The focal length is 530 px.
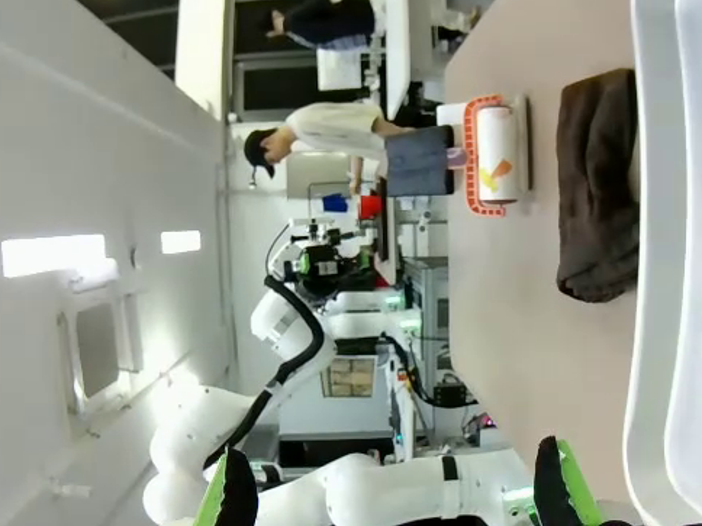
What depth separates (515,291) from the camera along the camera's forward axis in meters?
0.633

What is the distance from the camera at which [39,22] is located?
2.145 meters

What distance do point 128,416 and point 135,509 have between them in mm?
609

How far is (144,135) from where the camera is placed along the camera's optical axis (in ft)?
11.981

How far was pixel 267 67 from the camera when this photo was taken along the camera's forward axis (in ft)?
18.908

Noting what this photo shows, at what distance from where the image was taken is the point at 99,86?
2889mm

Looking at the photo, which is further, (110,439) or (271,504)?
(110,439)

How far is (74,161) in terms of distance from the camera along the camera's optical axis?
2.662 metres

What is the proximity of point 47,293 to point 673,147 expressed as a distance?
2670mm

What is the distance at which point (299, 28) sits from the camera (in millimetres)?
3767

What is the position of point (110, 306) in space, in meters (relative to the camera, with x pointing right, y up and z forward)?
(-1.466, -0.248, 3.008)

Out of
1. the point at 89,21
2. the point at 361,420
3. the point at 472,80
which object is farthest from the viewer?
the point at 361,420

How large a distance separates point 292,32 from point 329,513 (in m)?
3.722

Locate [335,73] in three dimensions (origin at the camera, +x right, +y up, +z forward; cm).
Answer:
(-15.5, 181.3, 485.2)

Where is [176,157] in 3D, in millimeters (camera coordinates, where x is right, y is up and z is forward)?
(-1491, 913, 4318)

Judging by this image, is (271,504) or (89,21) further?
(89,21)

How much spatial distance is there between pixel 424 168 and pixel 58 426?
7.940ft

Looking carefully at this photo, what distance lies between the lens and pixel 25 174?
218.4 centimetres

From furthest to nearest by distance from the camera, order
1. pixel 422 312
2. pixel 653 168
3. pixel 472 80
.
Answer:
1. pixel 422 312
2. pixel 472 80
3. pixel 653 168

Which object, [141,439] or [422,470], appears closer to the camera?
[422,470]

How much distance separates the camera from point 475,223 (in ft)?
2.689

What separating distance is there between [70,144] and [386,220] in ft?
5.929

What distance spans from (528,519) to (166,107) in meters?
4.150
